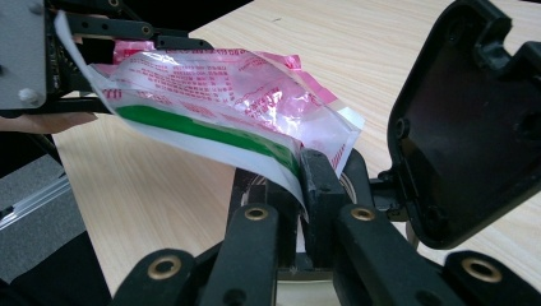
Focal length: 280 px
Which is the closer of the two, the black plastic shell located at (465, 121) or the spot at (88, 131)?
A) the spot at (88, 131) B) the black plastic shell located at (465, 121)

B)

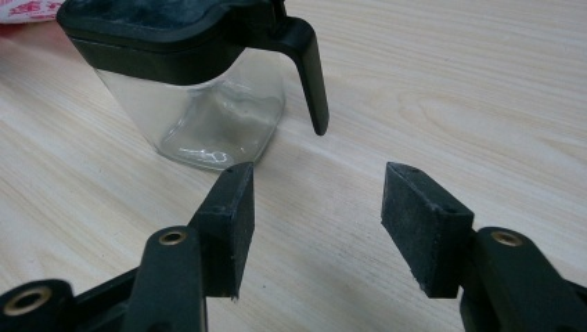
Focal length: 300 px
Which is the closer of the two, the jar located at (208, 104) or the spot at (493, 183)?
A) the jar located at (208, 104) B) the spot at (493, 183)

B)

